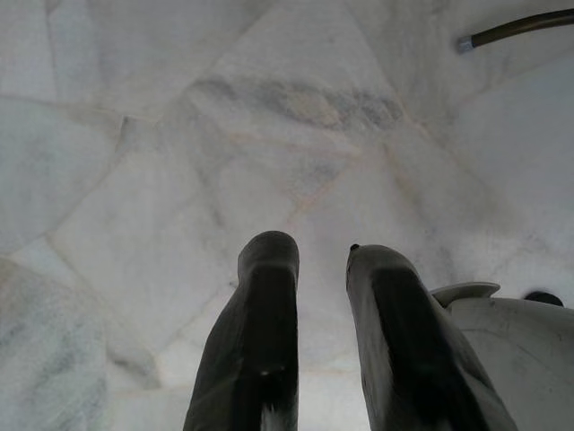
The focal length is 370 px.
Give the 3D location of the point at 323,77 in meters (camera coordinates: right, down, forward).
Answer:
(0.062, -0.256, 0.683)

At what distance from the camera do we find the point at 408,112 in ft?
2.167

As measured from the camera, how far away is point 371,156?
26.02 inches

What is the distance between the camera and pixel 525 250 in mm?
619

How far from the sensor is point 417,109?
2.165 feet

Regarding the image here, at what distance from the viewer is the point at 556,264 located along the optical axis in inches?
24.06

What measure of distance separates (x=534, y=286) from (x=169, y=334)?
651 mm

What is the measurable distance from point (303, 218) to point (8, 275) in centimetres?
60.4

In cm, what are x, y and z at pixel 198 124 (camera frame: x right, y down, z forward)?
(-17.8, -17.3, 70.5)

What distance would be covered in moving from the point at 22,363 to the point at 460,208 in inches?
34.55

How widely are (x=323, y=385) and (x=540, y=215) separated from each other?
47.7 cm

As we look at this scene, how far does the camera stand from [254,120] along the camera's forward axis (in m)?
0.691

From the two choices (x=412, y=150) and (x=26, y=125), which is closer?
(x=412, y=150)

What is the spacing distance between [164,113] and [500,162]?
0.631 meters

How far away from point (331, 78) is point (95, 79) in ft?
1.619

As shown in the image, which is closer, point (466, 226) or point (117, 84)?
point (466, 226)

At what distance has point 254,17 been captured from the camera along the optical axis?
71.4 centimetres

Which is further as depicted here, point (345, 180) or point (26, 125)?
point (26, 125)

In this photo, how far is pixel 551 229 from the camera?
2.024 ft

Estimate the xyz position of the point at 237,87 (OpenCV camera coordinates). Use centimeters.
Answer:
(-10.3, -24.4, 70.2)

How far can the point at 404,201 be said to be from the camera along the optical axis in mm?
649
